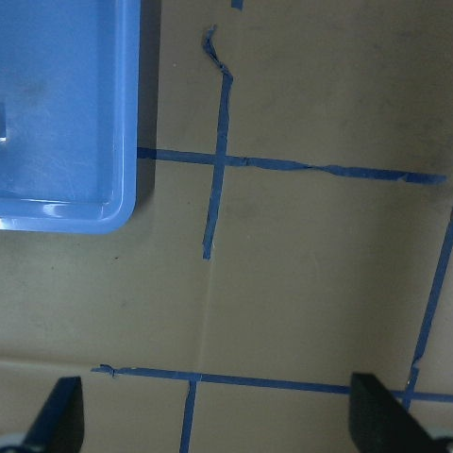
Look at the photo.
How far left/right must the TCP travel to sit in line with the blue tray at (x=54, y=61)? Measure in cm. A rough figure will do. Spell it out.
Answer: Thirteen centimetres left
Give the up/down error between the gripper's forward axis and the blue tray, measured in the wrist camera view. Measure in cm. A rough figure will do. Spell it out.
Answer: Eighteen centimetres up
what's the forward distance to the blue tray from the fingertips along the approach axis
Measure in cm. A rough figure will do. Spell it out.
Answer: Twenty-six centimetres
